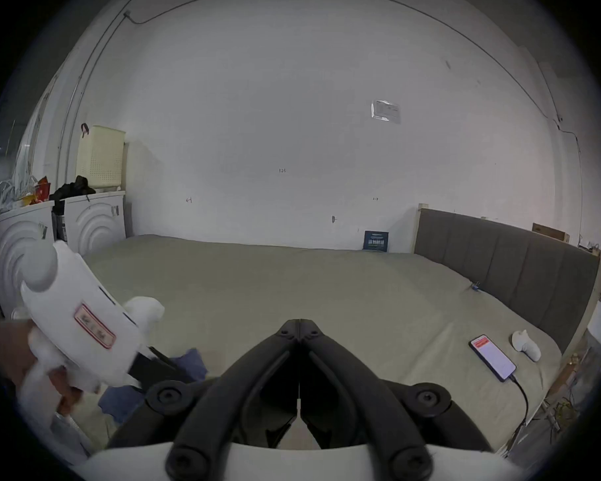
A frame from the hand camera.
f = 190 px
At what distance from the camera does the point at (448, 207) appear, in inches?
It's 44.9 in away.
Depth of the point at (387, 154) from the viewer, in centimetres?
About 106.4 cm from the camera.
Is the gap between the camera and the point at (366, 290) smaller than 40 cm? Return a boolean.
false
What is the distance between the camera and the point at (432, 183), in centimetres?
It's roughly 110.1 cm from the lens.
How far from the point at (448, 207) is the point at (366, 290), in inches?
44.6 in
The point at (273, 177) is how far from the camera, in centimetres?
Maybe 109.5 cm.
